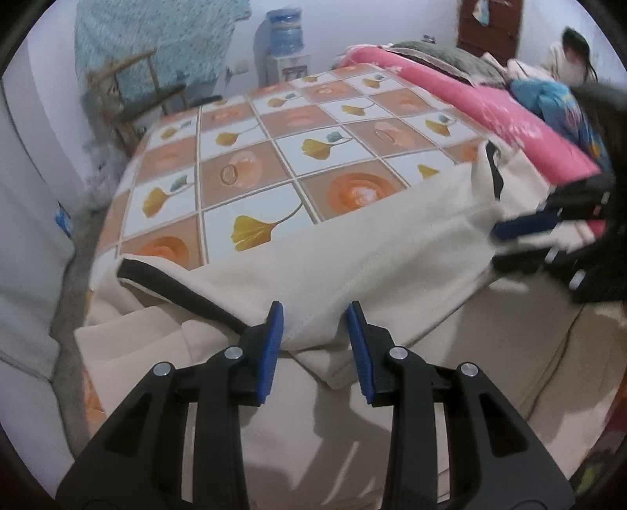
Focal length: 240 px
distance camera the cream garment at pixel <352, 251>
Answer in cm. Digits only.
15.2
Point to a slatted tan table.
Slatted tan table not found.
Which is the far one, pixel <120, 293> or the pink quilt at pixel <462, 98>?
pink quilt at pixel <462, 98>
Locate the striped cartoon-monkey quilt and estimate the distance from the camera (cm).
Striped cartoon-monkey quilt not found.
